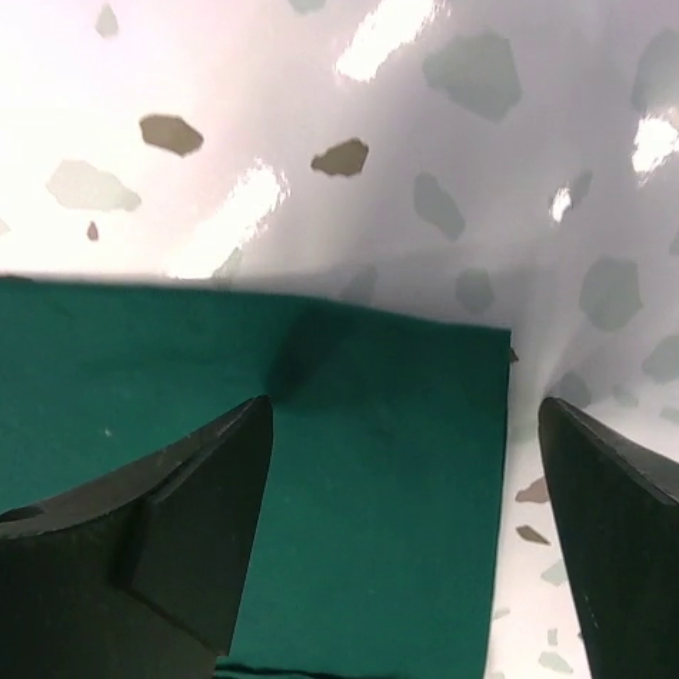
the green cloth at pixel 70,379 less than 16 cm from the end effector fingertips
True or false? true
